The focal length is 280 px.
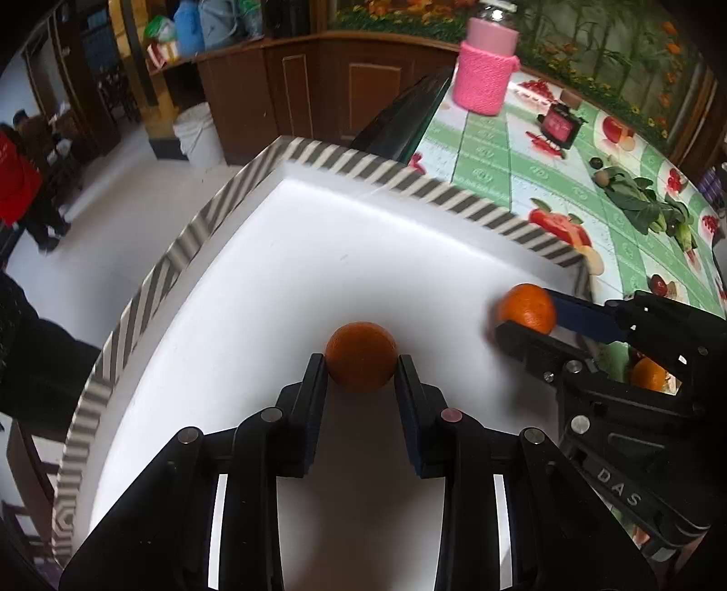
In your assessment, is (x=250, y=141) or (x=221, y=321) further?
(x=250, y=141)

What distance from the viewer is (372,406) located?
125 millimetres

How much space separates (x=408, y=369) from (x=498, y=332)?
5.5 cm

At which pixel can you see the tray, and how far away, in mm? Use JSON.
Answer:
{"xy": [318, 155], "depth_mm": 172}

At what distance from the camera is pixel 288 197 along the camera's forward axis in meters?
0.183

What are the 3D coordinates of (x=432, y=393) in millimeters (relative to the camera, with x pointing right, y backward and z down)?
(25, -92, 34)

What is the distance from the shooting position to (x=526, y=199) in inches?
8.68

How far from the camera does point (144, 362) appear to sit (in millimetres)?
112

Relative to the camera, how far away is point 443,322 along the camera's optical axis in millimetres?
148

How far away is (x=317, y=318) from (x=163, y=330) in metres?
0.087

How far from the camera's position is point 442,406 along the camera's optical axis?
0.279 ft

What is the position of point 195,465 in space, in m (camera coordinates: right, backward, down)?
(-0.042, -0.053, 0.043)

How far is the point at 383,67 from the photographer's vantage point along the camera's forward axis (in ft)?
2.900

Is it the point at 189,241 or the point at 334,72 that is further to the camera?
the point at 334,72

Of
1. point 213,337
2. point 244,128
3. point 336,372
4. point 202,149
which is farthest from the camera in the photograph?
point 202,149

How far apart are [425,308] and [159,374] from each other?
5.96 inches

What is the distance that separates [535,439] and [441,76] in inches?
21.86

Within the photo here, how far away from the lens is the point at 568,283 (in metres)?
0.156

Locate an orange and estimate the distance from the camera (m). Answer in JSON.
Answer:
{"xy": [360, 356], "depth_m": 0.110}
